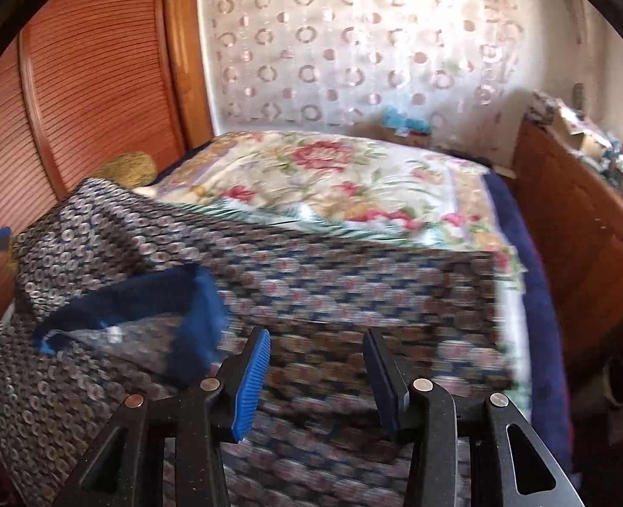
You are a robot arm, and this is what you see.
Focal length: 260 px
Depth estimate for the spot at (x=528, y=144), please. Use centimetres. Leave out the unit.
118.0
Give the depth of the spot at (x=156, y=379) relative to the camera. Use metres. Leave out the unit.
0.175
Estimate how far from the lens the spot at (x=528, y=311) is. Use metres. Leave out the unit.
0.482
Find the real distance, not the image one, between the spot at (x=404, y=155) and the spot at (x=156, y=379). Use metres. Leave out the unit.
1.181
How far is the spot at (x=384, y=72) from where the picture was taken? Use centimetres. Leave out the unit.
142.3
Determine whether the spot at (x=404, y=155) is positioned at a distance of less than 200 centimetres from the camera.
yes
